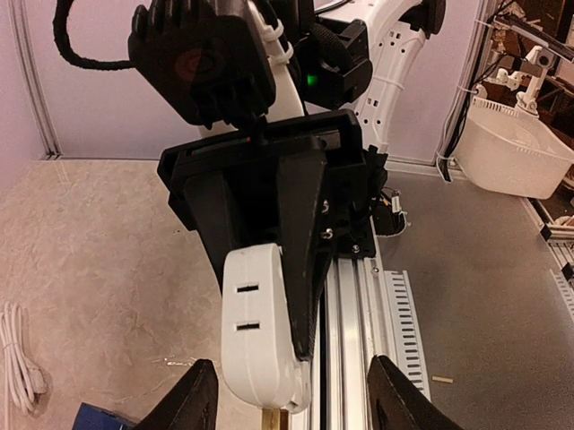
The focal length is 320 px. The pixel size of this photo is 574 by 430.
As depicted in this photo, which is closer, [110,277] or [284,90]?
[284,90]

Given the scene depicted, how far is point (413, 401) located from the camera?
64 mm

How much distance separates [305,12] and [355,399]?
15.10 inches

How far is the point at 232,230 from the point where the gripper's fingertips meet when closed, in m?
0.057

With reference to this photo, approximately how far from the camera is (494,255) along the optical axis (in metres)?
0.503

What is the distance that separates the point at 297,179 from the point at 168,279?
0.376 meters

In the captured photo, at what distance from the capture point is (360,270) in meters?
0.465

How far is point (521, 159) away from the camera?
1.872ft

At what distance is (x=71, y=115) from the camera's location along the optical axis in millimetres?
665

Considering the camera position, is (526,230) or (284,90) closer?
(284,90)

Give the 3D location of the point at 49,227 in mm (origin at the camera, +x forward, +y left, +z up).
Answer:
(485, 452, -22)

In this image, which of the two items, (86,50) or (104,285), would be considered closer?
(104,285)

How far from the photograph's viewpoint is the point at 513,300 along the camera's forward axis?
43.0 cm

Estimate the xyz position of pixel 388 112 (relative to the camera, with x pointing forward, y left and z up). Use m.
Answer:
(0.405, -0.138, 0.142)

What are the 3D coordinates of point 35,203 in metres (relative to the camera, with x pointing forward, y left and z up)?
(0.527, 0.539, 0.025)

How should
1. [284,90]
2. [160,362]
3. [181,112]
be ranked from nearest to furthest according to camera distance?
1. [181,112]
2. [284,90]
3. [160,362]

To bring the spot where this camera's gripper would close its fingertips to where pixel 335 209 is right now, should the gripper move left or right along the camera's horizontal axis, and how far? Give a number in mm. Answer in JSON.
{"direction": "right", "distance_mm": 23}

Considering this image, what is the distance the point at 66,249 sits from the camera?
45.2cm

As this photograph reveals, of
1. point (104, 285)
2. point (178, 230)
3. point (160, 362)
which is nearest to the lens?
point (160, 362)

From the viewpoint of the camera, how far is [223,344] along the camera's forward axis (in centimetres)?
8.6

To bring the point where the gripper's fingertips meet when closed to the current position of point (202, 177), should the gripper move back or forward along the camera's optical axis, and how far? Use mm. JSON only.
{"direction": "forward", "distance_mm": 38}

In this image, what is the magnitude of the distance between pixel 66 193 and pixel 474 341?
0.791 metres

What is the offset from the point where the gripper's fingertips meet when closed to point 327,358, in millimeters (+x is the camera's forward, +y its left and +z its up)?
(269, -48, -127)

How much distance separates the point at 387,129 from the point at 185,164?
348mm

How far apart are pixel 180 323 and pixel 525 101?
52.53 inches

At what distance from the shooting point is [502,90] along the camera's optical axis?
955 millimetres

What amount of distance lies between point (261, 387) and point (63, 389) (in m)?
0.385
